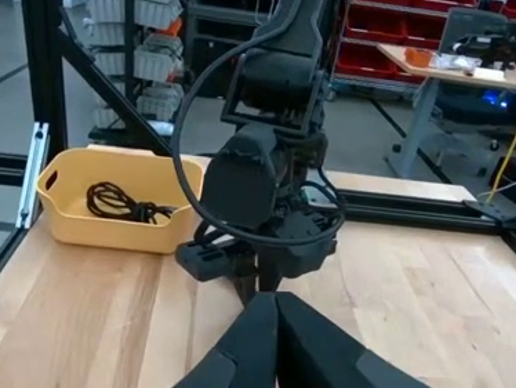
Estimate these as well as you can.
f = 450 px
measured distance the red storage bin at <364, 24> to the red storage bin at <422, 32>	49.3 cm
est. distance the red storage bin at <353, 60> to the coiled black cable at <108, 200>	383.8 cm
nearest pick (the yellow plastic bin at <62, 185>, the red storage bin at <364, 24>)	The yellow plastic bin
